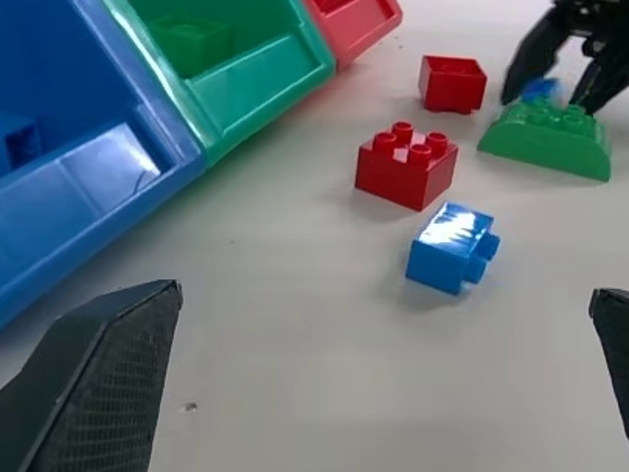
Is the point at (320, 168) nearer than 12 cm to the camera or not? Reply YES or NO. NO.
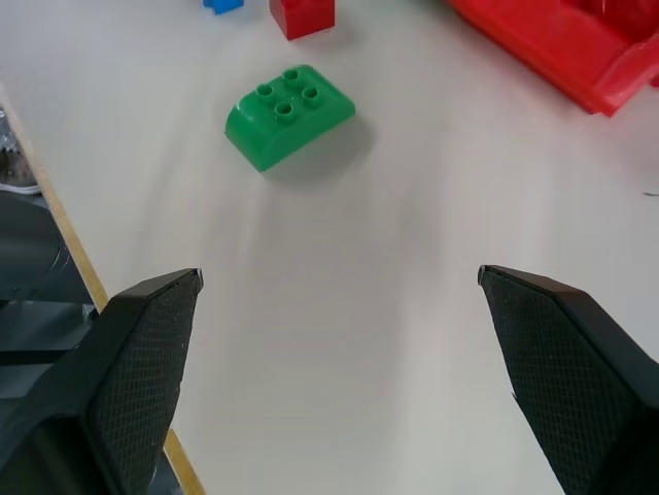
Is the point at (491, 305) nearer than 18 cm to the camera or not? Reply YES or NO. YES.
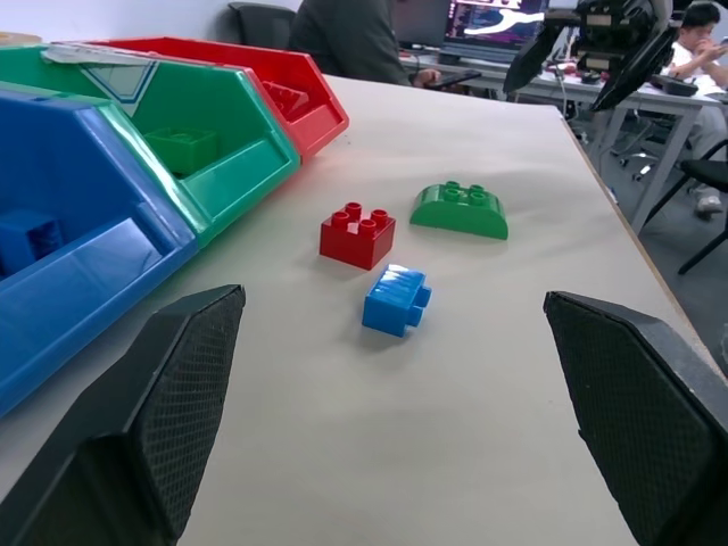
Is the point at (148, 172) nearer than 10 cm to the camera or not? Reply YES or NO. NO.
